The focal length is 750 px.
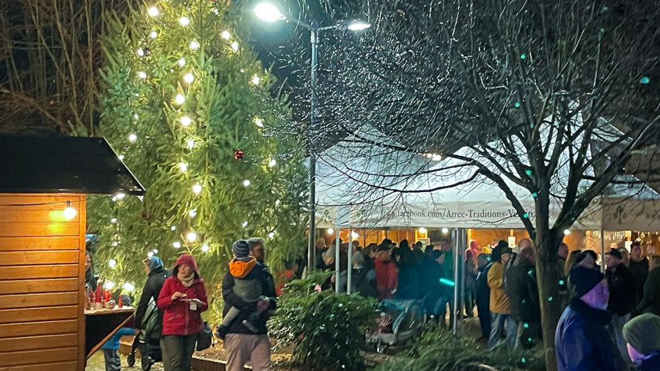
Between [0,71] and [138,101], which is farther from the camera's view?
[0,71]

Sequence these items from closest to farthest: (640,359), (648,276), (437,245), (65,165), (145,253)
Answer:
1. (640,359)
2. (65,165)
3. (648,276)
4. (145,253)
5. (437,245)

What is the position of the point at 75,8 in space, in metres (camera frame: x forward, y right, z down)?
(19.96, -6.76, -4.72)

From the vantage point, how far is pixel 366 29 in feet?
33.1

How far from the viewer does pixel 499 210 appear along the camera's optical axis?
1066 centimetres

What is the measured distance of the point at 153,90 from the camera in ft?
42.6

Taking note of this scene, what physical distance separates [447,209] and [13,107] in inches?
539

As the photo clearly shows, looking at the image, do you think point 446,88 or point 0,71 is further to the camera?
point 0,71

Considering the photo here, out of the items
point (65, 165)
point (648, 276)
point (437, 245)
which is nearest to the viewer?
point (65, 165)

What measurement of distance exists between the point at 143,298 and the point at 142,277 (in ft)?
11.3

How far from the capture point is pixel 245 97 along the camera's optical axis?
12.8m

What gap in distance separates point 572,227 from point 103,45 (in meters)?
9.46

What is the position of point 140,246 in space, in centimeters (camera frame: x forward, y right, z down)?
(1260, -317, 103)

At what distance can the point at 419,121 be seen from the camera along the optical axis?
9062 millimetres

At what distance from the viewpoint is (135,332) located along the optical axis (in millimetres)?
11198

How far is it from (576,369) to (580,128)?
4389mm

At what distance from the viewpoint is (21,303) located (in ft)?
24.6

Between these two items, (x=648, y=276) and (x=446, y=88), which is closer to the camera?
(x=446, y=88)

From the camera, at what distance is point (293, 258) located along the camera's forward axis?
47.4ft

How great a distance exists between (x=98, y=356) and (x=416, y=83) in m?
7.39

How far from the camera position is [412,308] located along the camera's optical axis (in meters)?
12.5

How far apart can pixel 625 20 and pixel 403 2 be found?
2.63 m

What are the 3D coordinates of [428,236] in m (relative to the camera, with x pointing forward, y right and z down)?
(20.84, 2.76, 1.42)
